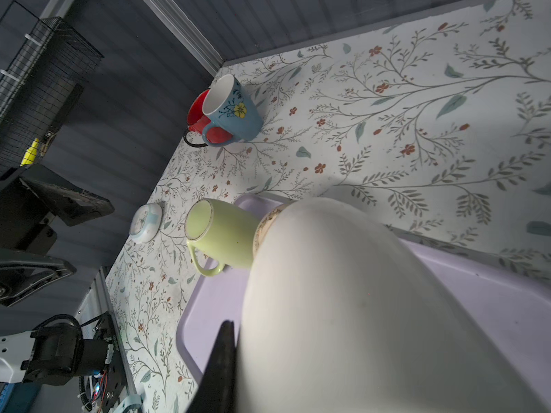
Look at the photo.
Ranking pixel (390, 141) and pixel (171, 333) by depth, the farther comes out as pixel (171, 333).
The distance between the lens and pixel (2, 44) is 41.3 cm.
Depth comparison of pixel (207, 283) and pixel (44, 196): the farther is pixel (207, 283).
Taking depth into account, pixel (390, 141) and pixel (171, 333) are 44.7 cm apart.
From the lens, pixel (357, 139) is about 33.5 cm away.
